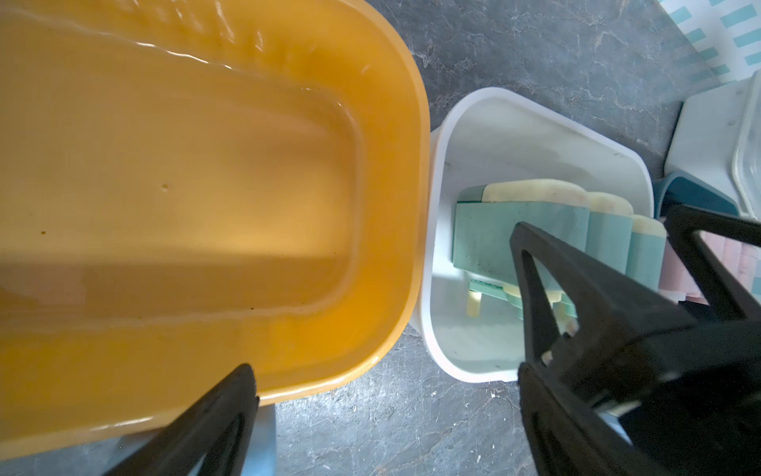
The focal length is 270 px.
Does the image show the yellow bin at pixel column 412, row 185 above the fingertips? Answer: yes
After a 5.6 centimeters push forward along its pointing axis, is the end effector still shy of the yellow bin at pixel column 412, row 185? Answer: yes
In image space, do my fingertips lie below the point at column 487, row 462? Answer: no
